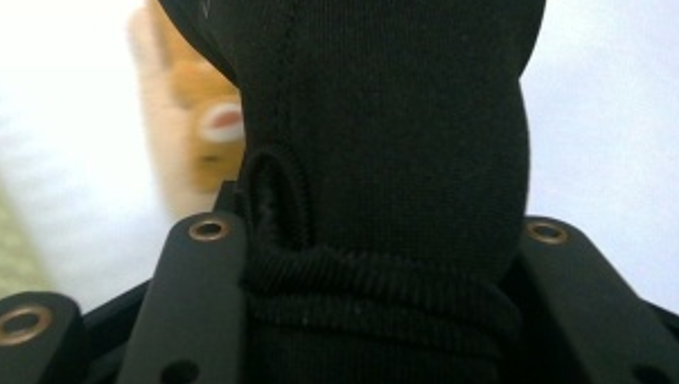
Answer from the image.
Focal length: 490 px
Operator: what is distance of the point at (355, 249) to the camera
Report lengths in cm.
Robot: 7 centimeters.
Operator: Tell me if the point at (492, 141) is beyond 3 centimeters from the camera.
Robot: Yes.
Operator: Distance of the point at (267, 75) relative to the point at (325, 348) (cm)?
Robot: 4 centimeters.
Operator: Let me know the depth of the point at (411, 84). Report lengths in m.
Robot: 0.07 meters.
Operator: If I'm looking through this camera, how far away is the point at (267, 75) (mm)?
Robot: 78 millimeters.
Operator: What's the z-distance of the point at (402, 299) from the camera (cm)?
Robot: 6 centimeters.
